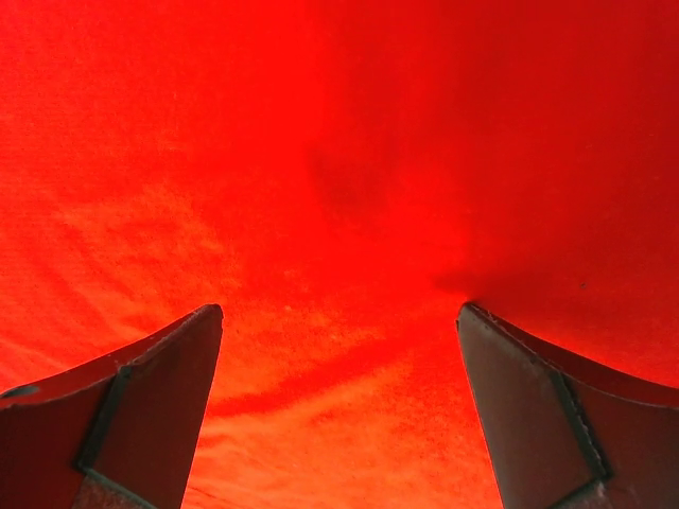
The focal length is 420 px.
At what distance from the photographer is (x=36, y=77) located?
6.38 inches

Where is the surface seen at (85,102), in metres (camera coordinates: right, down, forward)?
(-0.100, -0.061, 0.160)

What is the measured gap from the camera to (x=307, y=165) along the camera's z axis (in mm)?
142

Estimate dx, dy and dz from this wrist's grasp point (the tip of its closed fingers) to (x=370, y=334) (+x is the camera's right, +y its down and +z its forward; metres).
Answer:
(0.013, 0.012, 0.023)

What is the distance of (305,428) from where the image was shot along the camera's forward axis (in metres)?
0.224

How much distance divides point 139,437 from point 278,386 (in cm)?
12.5

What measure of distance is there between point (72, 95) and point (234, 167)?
0.238ft

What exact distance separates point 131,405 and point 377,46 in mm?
109

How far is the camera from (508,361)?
0.104 metres

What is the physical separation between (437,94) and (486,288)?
0.066 m

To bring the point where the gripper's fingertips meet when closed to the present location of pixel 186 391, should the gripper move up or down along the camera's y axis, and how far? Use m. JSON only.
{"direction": "down", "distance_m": 0.018}

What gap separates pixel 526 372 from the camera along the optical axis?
94 millimetres

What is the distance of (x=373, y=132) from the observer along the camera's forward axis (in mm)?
129

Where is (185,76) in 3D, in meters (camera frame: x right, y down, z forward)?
(-0.054, -0.062, 0.140)

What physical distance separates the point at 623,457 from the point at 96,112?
0.626 feet

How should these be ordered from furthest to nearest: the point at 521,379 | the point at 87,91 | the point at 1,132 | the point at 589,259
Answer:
1. the point at 1,132
2. the point at 87,91
3. the point at 589,259
4. the point at 521,379

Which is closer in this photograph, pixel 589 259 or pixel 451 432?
pixel 589 259

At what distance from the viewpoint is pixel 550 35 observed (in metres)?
0.101

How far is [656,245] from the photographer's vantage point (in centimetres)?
11.7

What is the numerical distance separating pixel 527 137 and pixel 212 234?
12.4 centimetres

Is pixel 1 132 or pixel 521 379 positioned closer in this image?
pixel 521 379

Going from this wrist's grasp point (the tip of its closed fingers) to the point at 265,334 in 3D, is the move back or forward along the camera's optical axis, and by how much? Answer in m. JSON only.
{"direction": "forward", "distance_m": 0.045}

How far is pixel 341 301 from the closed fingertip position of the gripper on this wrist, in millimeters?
19

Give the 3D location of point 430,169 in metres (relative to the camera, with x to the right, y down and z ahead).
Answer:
(0.027, -0.028, 0.129)

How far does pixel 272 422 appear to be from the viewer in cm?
23.1

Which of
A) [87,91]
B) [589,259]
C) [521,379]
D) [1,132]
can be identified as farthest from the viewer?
[1,132]

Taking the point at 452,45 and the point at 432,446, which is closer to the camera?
the point at 452,45
